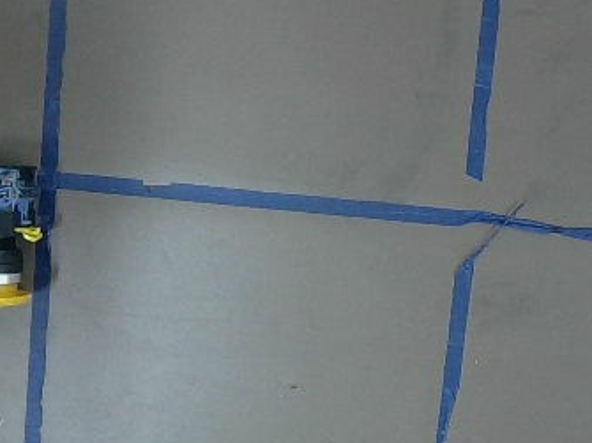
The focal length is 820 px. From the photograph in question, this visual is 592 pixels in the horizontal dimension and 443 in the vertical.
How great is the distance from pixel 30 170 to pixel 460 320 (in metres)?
0.26

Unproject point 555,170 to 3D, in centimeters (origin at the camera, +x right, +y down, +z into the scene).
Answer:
(14.7, -2.9, 45.2)

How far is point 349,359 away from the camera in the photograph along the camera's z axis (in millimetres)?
479

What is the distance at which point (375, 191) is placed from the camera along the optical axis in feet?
1.53

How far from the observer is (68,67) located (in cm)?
47.9

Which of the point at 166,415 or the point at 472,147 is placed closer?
the point at 472,147

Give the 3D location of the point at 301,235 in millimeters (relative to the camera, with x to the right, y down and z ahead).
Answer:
(3, 8, 474)

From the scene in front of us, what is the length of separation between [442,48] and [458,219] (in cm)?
9.7

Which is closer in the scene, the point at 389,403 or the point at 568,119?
the point at 568,119

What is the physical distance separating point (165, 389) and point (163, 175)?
125 millimetres

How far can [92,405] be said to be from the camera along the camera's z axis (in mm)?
500

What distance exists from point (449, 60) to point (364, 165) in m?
0.07

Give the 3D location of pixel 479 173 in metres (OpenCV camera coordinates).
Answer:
(0.104, -0.027, 0.458)

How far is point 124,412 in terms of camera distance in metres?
0.50

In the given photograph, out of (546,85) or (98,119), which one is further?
(98,119)

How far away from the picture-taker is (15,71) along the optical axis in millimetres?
483

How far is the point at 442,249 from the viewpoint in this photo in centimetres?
46.5

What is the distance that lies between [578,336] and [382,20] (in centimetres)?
21.3

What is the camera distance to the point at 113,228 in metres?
0.49

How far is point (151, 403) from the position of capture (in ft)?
1.63
